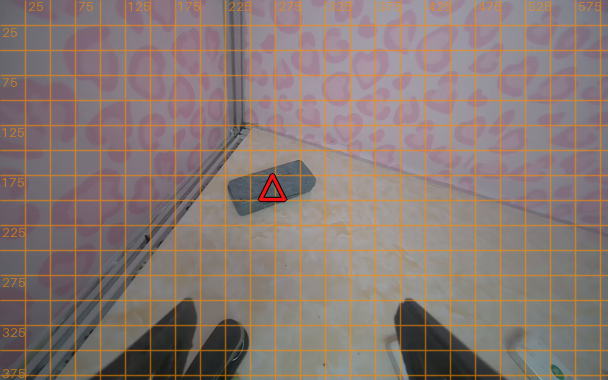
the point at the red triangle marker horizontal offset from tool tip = Left by 0.04 m.
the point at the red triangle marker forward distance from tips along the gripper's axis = 0.29 m.
